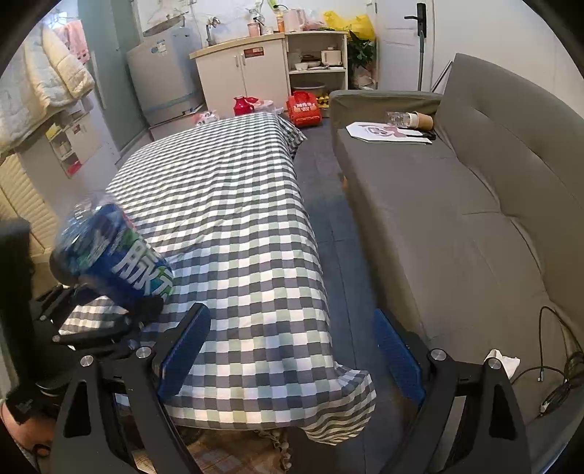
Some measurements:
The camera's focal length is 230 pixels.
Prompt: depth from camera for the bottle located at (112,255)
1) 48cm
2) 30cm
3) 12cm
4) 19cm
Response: 3

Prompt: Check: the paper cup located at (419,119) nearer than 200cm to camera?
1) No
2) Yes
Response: 2

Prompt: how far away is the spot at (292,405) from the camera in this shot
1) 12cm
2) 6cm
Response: 1

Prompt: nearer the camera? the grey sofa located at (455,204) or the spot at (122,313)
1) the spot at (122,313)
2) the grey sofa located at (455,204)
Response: 1

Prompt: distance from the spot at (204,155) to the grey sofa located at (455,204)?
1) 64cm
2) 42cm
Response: 1

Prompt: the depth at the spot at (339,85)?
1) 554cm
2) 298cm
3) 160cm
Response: 3

